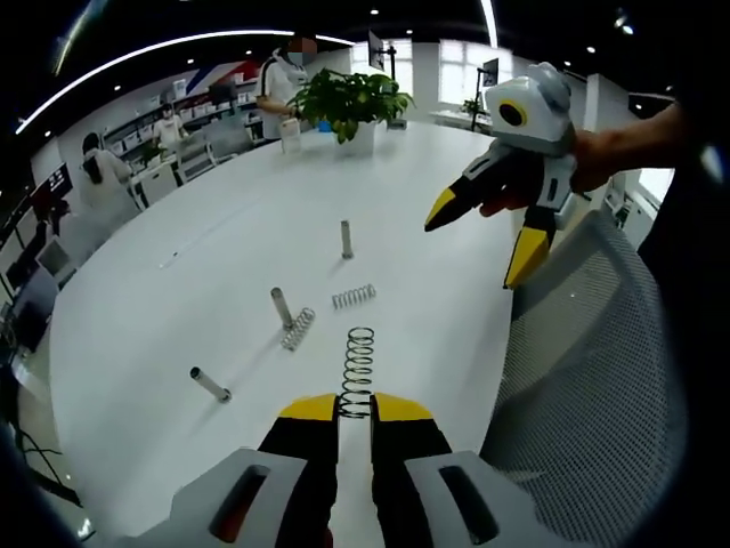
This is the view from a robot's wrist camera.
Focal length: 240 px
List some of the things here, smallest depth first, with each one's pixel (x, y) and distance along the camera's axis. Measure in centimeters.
1. metal pin: [221, 394], 19.2 cm
2. metal pin: [288, 322], 25.8 cm
3. metal pin: [347, 250], 34.4 cm
4. green potted plant: [353, 105], 59.1 cm
5. gray mesh chair: [228, 138], 170.7 cm
6. gray mesh chair: [194, 156], 205.8 cm
7. green potted plant: [470, 106], 271.2 cm

